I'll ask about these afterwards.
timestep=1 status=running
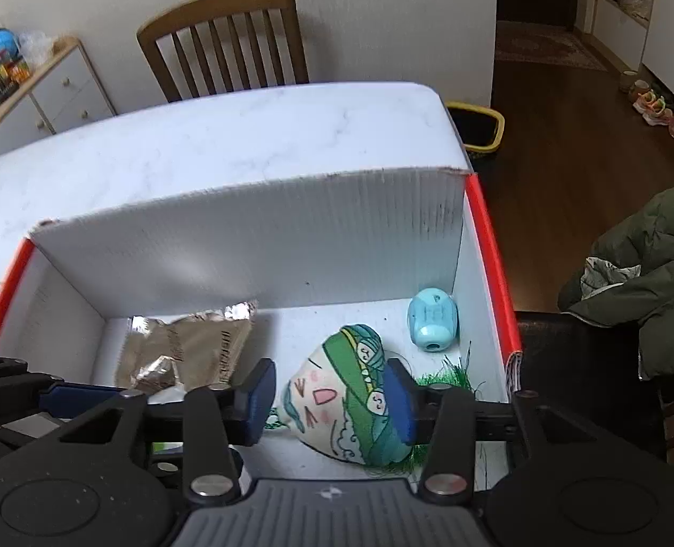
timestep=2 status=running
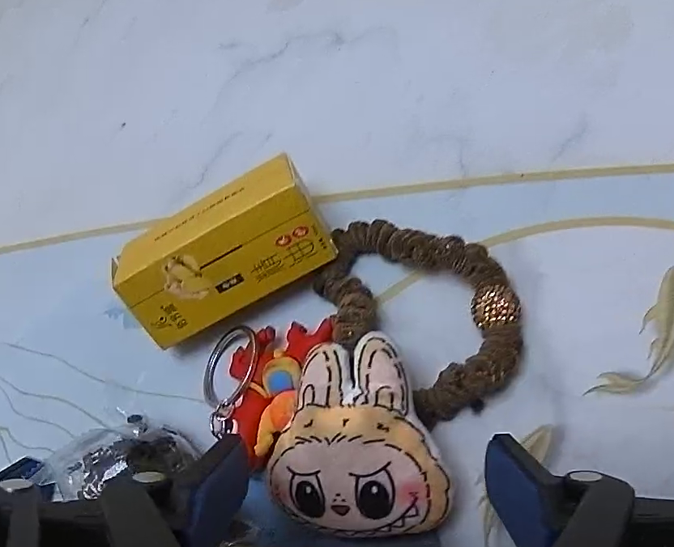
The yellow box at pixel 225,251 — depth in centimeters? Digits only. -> 18.8
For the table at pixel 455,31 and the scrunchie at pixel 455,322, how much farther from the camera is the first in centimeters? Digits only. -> 5.9
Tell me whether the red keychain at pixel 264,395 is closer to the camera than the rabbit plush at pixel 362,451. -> no
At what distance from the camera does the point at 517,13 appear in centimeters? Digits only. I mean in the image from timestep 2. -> 24.2
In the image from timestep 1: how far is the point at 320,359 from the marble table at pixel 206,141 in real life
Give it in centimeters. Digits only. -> 31.2
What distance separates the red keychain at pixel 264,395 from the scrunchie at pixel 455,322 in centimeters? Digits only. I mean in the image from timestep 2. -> 6.4
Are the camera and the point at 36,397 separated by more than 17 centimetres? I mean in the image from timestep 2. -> yes
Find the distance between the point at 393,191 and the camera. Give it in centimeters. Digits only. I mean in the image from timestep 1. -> 18.7
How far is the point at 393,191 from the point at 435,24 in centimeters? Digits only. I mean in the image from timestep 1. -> 103.3
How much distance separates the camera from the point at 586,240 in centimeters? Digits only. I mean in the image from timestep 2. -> 18.8
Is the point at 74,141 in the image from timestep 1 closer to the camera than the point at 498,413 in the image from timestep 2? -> no
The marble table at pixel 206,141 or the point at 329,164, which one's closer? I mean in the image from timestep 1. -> point at 329,164
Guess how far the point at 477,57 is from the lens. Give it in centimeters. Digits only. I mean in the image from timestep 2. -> 23.6
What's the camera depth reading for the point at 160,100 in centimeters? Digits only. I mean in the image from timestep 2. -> 28.4
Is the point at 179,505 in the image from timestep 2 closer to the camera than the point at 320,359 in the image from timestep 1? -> yes
